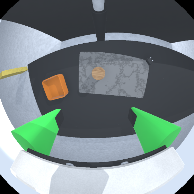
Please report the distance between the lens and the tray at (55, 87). Around 40.2 centimetres.
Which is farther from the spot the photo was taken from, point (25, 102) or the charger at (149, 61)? Probably point (25, 102).
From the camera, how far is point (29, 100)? About 124.1 centimetres from the camera.
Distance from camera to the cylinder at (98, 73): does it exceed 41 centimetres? No.
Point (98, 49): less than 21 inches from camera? Yes.
